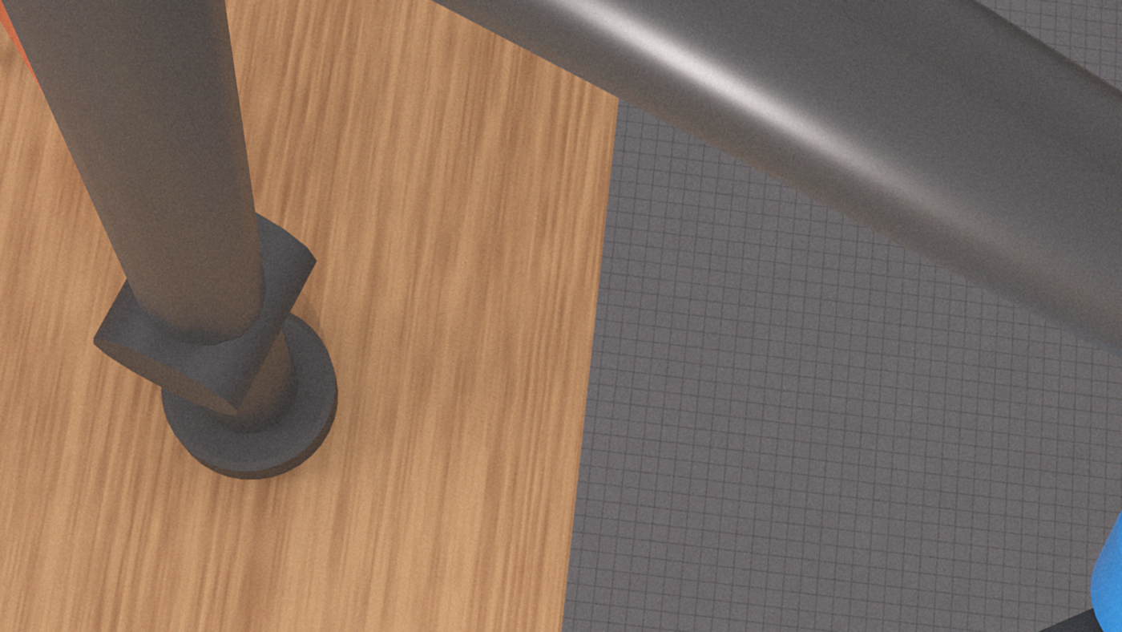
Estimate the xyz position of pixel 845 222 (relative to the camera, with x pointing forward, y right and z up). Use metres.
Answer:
(1.779, 0.294, 0.096)

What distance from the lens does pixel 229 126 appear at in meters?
0.518

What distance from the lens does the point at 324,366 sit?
93.6 cm

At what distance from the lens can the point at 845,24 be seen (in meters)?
0.339

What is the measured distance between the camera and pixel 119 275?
97.8 centimetres

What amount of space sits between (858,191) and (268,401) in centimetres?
55.6

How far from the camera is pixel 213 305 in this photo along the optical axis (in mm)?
675

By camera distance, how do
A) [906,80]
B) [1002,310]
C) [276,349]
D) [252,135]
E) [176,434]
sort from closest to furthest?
[906,80] → [276,349] → [176,434] → [252,135] → [1002,310]

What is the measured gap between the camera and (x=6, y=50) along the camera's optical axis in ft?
3.310

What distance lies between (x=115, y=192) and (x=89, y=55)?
0.390 feet

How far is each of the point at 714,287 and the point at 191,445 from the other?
0.908 metres

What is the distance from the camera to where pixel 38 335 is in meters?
0.966

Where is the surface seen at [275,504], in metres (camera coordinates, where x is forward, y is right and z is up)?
(0.949, -0.158, -0.104)

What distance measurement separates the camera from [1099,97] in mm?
377

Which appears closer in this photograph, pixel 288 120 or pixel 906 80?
pixel 906 80

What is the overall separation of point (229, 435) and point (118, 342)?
7.73 inches

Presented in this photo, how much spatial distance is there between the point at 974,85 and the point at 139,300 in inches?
17.27

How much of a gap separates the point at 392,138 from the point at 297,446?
19.8 cm

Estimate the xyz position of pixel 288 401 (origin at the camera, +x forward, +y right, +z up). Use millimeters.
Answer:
(911, -144, -45)

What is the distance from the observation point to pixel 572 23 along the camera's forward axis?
32.7 cm

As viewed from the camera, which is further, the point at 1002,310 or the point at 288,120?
the point at 1002,310

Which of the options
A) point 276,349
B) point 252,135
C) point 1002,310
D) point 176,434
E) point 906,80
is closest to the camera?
point 906,80
